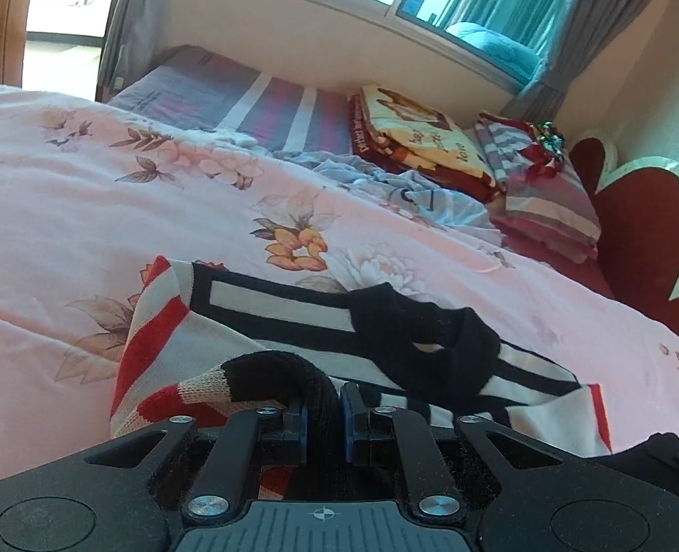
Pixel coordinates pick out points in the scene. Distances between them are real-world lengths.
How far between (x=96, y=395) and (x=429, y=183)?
987 mm

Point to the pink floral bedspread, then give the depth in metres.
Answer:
(35, 228), 0.242 metres

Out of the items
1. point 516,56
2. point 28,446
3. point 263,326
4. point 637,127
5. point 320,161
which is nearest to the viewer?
point 28,446

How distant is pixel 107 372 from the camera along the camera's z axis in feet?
0.67

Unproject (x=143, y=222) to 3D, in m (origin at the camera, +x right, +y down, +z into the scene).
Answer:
(-0.161, -0.046, 0.296)

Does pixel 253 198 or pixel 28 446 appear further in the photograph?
pixel 253 198

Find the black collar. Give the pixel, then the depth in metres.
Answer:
[435,334], 0.329 metres

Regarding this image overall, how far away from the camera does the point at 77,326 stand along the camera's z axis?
212 millimetres

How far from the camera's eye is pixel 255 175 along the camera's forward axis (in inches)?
15.37

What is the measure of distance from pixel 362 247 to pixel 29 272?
0.29 meters

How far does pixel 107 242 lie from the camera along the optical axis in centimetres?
26.7

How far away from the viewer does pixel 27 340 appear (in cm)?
18.8

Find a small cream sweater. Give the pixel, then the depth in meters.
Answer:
[303,323], 0.283 meters

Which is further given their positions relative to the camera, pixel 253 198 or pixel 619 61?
pixel 619 61

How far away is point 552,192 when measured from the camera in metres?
1.22

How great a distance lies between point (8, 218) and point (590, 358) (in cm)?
64.3

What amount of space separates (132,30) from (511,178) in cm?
166.0

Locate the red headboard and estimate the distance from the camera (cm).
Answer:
[650,249], 118.9 cm

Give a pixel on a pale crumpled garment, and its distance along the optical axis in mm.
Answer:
(408, 191), 962 mm

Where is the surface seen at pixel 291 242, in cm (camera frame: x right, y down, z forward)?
(-4.3, -3.0, 35.0)

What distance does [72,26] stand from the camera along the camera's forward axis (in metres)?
2.25

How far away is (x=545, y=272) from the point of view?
0.52 meters
